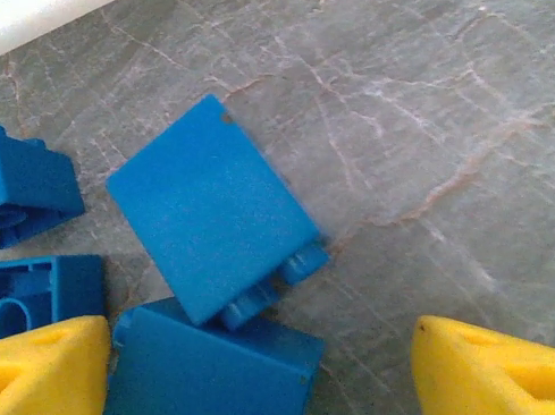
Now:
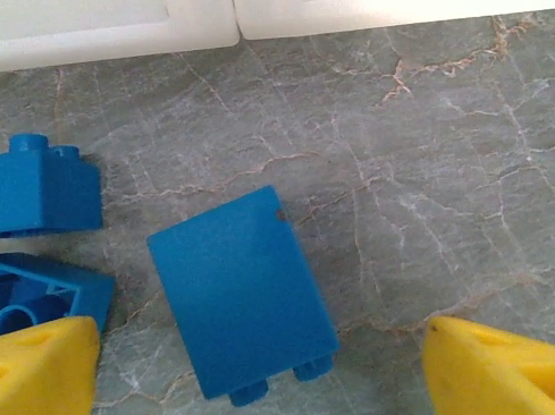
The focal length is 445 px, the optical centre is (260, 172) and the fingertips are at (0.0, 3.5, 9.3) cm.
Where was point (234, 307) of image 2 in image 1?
[202, 219]
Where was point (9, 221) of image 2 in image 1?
out of view
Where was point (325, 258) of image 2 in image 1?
[307, 171]
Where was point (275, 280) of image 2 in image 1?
[236, 178]
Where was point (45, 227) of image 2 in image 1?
[14, 203]
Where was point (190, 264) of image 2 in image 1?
[150, 190]
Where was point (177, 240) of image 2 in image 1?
[133, 171]
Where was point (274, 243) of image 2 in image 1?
[226, 146]
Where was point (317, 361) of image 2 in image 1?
[302, 252]
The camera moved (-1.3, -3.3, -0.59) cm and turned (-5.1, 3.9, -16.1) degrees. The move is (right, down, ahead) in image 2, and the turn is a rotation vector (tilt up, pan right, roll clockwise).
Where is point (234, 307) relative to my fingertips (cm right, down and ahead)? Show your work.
Same point in image 1: (202, 219)
Lens distortion: small
Without the rotation = (202, 219) rotated by (5.1, -3.9, 16.1) degrees = (166, 158)
Parallax in y = 158 - 307 = -149 px
Pixels from centre = 158 - 172 = -14 px
Depth = (focal length × move down - pixels from centre × move ahead) / parallax = (445 × (-3.3) - (-14) × (-0.59)) / (-149) = (-1468.5 - 8.26) / (-149) = -1476.76 / (-149) = 9.9 cm
Right of the camera = (x - centre x) × depth / focal length = (234 - 260) × 9.9 / 445 = -0.6 cm
Down from the camera = (y - centre y) × depth / focal length = (307 - 172) × 9.9 / 445 = 3.0 cm
Offset = (right, down, depth) - fingertips = (-0.6, 3.0, 9.9) - (0.0, 3.5, 9.3) = (-0.6, -0.5, 0.6) cm
If I closed now, would that point be between the fingertips? maybe
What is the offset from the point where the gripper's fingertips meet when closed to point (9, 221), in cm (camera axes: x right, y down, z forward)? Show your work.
Same point in image 1: out of view, so can't triangulate
Estimated depth ≈ 10.6 cm
Right of the camera = (x - centre x) × depth / focal length = (9 - 260) × 10.6 / 445 = -6.0 cm
Down from the camera = (y - centre y) × depth / focal length = (221 - 172) × 10.6 / 445 = 1.2 cm
Offset = (right, down, depth) - fingertips = (-6.0, 1.2, 10.6) - (0.0, 3.5, 9.3) = (-6.0, -2.3, 1.3) cm
If I closed now, would that point be between the fingertips? no
